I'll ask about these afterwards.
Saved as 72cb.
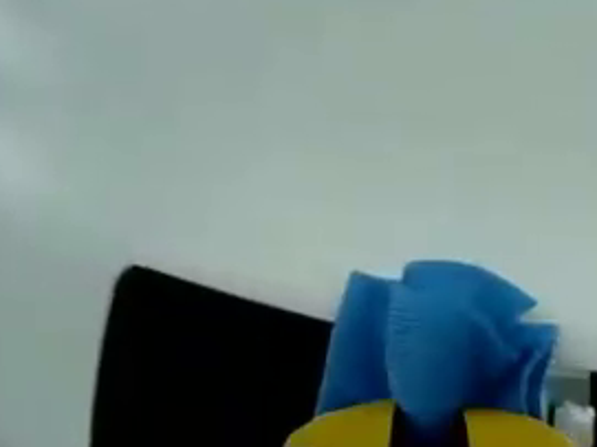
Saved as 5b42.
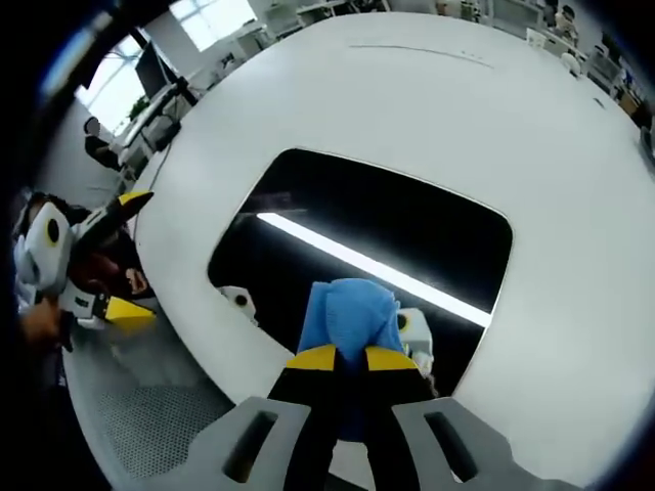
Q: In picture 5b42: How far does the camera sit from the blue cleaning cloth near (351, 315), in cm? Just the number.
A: 10.5
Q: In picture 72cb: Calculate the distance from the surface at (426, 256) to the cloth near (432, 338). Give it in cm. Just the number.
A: 4.4
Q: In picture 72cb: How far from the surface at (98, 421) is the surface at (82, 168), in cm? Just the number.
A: 13.0
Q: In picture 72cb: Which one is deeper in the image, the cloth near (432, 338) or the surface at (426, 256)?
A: surface at (426, 256)
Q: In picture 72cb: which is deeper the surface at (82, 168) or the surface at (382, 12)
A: surface at (82, 168)
